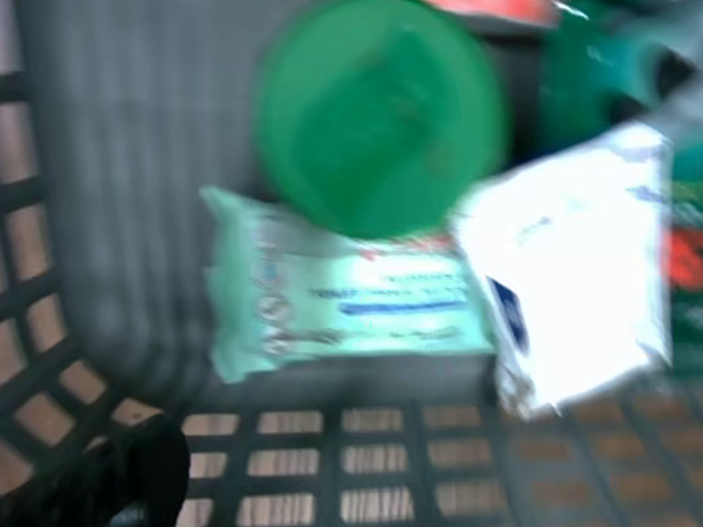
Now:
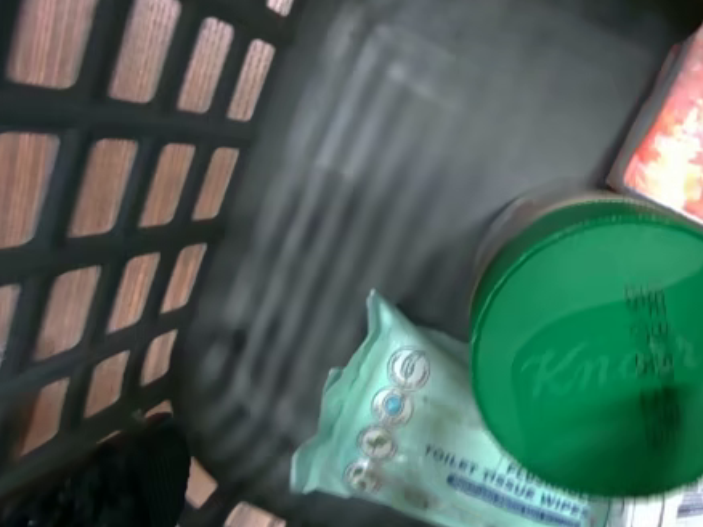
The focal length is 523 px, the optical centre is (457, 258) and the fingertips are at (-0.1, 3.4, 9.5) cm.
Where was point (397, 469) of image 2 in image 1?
[300, 322]
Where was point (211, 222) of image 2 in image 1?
[32, 184]
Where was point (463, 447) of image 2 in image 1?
[338, 279]
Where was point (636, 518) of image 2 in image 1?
[480, 263]
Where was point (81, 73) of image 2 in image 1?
out of view
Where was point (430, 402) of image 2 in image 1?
[296, 253]
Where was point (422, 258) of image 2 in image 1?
[243, 145]
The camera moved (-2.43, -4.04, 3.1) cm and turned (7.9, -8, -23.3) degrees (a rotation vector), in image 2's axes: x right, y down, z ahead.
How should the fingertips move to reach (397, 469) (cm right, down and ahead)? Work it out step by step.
Match in image 1: (300, 322)
Lens distortion: small
Without the rotation = (300, 322) rotated by (-7.9, 8, 23.3) degrees = (347, 339)
Parallax in y = 339 - 469 = -130 px
Pixels from centre = 339 - 258 = 81 px
Depth = (focal length * move down - pixels from centre * move ahead) / parallax = (523 * (-4.04) - 81 * 3.1) / (-130) = (-2112.92 - 251.1) / (-130) = -2364.02 / (-130) = 18.2 cm
Right of the camera = (x - centre x) * depth / focal length = (397 - 457) * 18.2 / 523 = -2.1 cm
Down from the camera = (y - centre y) * depth / focal length = (469 - 258) * 18.2 / 523 = 7.3 cm
From the fingertips = (right, down, depth) - fingertips = (-2.1, 7.3, 18.2) - (-0.1, 3.4, 9.5) = (-2.0, 3.9, 8.7) cm
Between the fingers? no
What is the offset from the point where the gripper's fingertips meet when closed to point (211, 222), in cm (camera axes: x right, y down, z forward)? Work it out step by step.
Match in image 1: (32, 184)
Lens distortion: small
Without the rotation = (32, 184) rotated by (-7.9, 8, 23.3) degrees = (191, 129)
Parallax in y = 129 - 222 = -93 px
Pixels from centre = 129 - 258 = -129 px
Depth = (focal length * move down - pixels from centre * move ahead) / parallax = (523 * (-4.04) - (-129) * 3.1) / (-93) = (-2112.92 - (-399.9)) / (-93) = -1713.02 / (-93) = 18.4 cm
Right of the camera = (x - centre x) * depth / focal length = (211 - 457) * 18.4 / 523 = -8.7 cm
Down from the camera = (y - centre y) * depth / focal length = (222 - 258) * 18.4 / 523 = -1.3 cm
From the fingertips = (right, down, depth) - fingertips = (-8.7, -1.3, 18.4) - (-0.1, 3.4, 9.5) = (-8.6, -4.7, 8.9) cm
Between the fingers? no
